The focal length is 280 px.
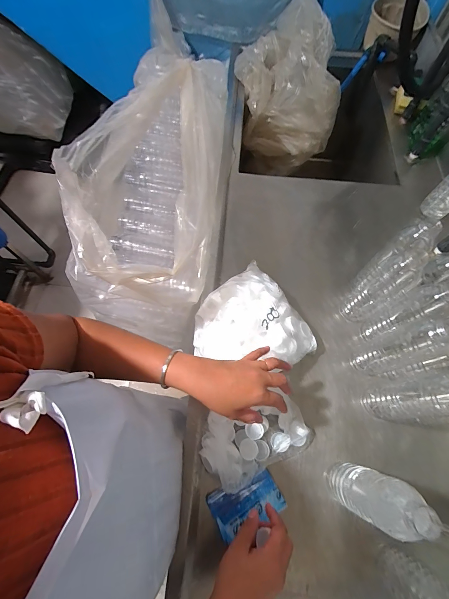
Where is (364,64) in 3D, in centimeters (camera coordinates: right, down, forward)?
(46.6, -78.0, 96.0)

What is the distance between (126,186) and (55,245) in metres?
1.467

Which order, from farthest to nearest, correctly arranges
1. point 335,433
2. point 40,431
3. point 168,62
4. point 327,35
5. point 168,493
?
point 327,35 → point 168,62 → point 335,433 → point 168,493 → point 40,431

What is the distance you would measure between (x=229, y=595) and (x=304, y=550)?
15.5 centimetres

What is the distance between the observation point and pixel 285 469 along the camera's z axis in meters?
0.466

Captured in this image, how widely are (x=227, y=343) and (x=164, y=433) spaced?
17.7cm

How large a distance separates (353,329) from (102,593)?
57.5cm

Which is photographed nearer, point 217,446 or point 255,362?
point 255,362

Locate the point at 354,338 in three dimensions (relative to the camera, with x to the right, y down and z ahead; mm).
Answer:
(280, 85, 603)

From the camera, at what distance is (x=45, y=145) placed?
6.057 feet

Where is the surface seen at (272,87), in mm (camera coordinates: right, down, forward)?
(149, -664, 895)

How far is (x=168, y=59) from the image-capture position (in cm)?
66.4

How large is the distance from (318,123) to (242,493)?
102.0 centimetres

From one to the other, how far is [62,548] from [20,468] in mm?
59

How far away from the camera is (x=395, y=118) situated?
2.864 feet

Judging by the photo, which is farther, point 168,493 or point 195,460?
point 195,460

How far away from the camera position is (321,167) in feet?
4.129

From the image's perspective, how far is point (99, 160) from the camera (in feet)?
1.619

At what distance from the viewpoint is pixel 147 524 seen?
0.271m

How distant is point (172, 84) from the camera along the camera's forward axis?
2.030 ft

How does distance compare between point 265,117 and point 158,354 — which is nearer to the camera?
point 158,354

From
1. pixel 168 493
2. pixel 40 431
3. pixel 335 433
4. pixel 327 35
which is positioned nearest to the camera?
pixel 40 431

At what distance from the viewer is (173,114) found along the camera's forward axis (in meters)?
0.633
